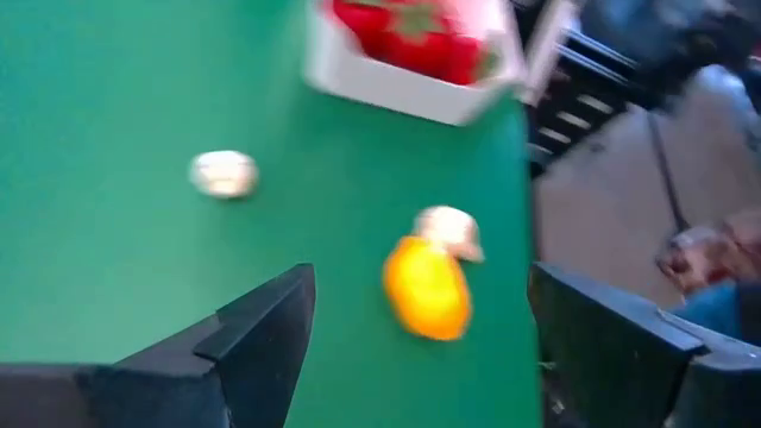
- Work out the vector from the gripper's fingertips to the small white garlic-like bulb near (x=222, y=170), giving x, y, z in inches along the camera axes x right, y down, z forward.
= (-5.0, -2.1, 6.6)
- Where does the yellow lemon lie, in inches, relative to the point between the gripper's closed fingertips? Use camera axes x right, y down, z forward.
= (0.7, 1.0, 6.6)
